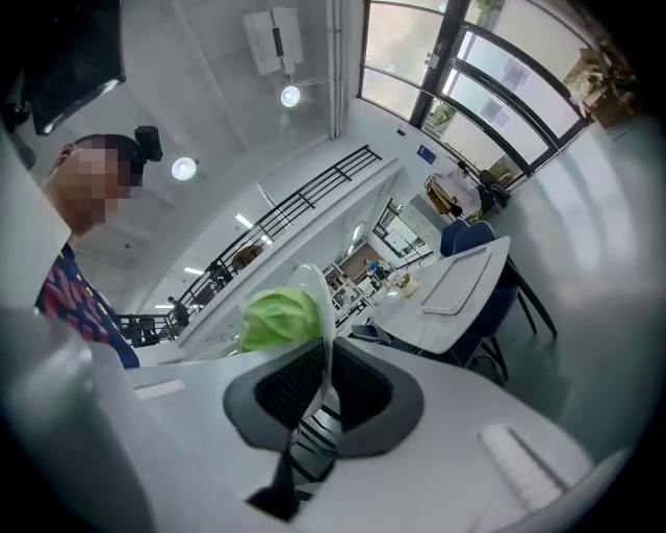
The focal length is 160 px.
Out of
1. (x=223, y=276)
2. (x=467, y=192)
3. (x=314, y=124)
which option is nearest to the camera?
(x=467, y=192)

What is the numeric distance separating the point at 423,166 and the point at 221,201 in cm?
588.8

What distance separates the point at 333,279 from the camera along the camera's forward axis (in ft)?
11.45

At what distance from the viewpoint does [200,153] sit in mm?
3201

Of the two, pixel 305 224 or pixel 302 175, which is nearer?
pixel 305 224

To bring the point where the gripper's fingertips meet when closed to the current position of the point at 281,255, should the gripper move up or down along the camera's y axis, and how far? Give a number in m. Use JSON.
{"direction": "up", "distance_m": 0.211}

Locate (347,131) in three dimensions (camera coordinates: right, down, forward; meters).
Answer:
(0.622, -4.519, 4.503)

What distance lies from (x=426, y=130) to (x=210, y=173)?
6201 mm

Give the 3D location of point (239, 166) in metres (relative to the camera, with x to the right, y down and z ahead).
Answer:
(-2.809, -3.043, 4.123)

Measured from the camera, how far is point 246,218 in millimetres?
5817

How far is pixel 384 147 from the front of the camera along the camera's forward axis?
3963mm

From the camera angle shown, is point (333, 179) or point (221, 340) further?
point (221, 340)

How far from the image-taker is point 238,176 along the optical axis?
4.16 m

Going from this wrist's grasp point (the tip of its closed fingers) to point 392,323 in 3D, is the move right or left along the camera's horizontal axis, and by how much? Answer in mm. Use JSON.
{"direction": "right", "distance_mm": 412}

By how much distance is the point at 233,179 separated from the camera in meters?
4.13

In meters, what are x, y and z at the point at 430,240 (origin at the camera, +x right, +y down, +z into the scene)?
(3.258, -0.693, 4.540)

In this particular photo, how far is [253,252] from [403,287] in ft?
13.02

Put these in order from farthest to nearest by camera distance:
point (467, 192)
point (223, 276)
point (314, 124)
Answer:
point (314, 124)
point (223, 276)
point (467, 192)

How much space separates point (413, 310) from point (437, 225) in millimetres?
4392

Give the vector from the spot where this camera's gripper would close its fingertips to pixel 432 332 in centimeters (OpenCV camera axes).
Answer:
(41.9, 22.7, 42.6)

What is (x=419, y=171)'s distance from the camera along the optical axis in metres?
3.63

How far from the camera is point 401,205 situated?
522.6 cm

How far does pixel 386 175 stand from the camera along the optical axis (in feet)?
12.69

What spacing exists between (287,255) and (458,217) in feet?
14.13

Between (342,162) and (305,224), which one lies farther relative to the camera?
(342,162)

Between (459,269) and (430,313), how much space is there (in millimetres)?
306

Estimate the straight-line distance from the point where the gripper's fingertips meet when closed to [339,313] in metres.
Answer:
3.36
